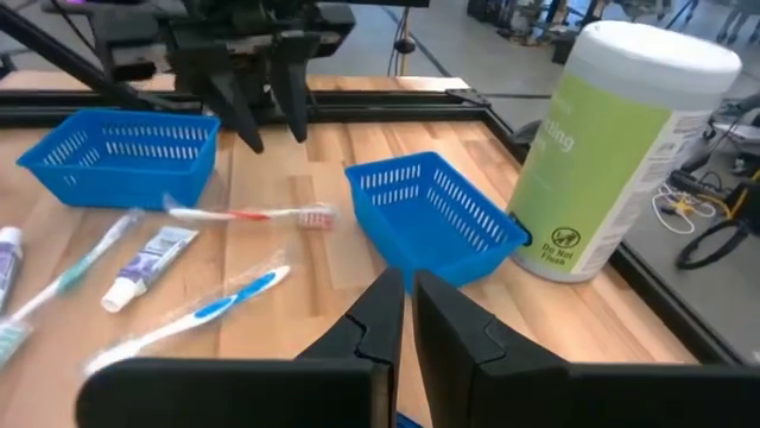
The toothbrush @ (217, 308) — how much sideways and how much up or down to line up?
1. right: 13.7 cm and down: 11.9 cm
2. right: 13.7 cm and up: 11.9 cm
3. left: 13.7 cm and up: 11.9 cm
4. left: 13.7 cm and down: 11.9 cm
4
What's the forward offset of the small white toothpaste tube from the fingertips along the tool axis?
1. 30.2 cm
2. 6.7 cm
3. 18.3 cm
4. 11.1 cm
3
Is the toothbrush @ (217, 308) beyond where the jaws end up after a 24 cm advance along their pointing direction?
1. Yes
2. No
2
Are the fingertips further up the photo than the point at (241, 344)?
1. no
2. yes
2
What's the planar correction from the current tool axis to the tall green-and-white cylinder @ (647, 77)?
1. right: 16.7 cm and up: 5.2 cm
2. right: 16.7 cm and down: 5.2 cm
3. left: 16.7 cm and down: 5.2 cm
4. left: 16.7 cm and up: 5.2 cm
1
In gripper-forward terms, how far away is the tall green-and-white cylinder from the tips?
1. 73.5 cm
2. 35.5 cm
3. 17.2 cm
3
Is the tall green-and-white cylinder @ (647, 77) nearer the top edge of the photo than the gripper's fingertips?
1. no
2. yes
2
